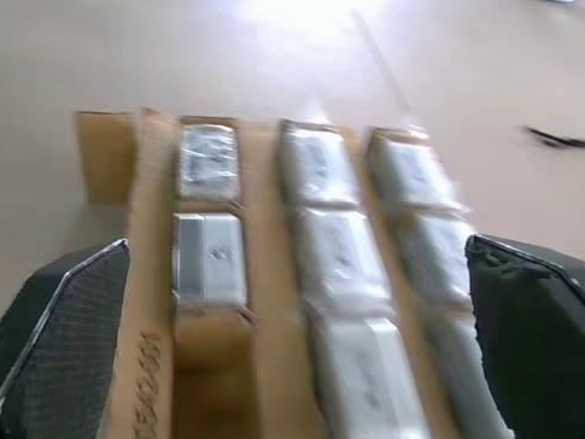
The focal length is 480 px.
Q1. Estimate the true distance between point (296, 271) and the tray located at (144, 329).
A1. about 59mm

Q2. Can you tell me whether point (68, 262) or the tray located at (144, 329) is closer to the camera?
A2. point (68, 262)

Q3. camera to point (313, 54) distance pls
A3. about 353mm

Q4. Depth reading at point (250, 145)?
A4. about 221mm

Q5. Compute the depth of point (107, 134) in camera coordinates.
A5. about 202mm

